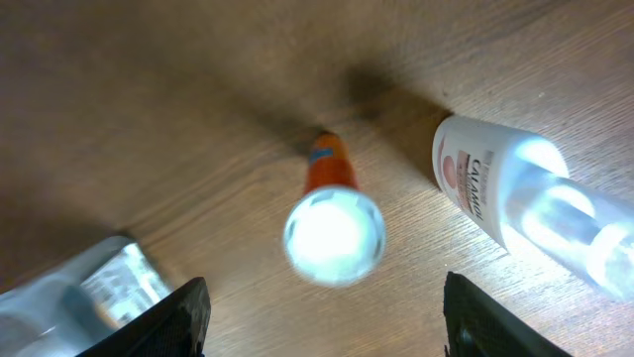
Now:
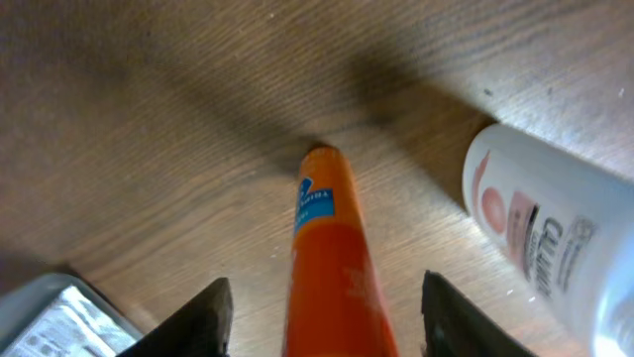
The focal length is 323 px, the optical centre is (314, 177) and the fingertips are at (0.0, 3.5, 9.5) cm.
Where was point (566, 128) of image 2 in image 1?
[506, 121]
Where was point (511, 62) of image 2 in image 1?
[459, 74]
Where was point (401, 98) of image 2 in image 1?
[383, 99]
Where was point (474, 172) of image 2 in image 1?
[437, 149]
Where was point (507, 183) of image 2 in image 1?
[455, 148]
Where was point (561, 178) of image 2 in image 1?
[481, 135]
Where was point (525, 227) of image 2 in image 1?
[464, 173]
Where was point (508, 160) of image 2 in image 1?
[455, 132]
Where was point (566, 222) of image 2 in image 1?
[481, 157]
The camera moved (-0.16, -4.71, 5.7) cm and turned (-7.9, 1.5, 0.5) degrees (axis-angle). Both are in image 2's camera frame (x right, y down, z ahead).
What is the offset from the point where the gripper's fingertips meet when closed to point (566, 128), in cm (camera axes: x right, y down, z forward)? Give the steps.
Same point in image 1: (506, 121)
Lens distortion: small
Corrected for the turn = (506, 121) rotated by (7.9, -1.5, -0.5) degrees = (500, 73)
Disparity in x = 500 − 566 = -66 px
Pixels from centre = 500 − 314 = 186 px
Depth = (focal length × move right − pixels from centre × move ahead) / disparity = (323 × (-0.16) − 186 × 5.7) / (-66) = (-51.68 − 1060.2) / (-66) = -1111.88 / (-66) = 16.8 cm
Right of the camera ≈ 13.3 cm
Down from the camera ≈ -2.6 cm
From the fingertips = (right, down, depth) − fingertips = (13.3, -2.6, 16.8) − (0.0, 3.5, 9.5) = (13.3, -6.1, 7.3) cm
Between the fingers? no
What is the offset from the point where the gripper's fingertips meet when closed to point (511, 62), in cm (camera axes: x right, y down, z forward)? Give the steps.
Same point in image 1: (459, 74)
Lens distortion: small
Corrected for the turn = (459, 74) rotated by (7.9, -1.5, -0.5) degrees = (456, 23)
Disparity in x = 456 − 511 = -55 px
Pixels from centre = 456 − 314 = 142 px
Depth = (focal length × move right − pixels from centre × move ahead) / disparity = (323 × (-0.16) − 142 × 5.7) / (-55) = (-51.68 − 809.4) / (-55) = -861.08 / (-55) = 15.7 cm
Right of the camera = (x − centre x) × depth / focal length = (511 − 314) × 15.7 / 323 = 9.6 cm
Down from the camera = (y − centre y) × depth / focal length = (62 − 177) × 15.7 / 323 = -5.6 cm
From the fingertips = (right, down, depth) − fingertips = (9.6, -5.6, 15.7) − (0.0, 3.5, 9.5) = (9.6, -9.1, 6.2) cm
Between the fingers? no
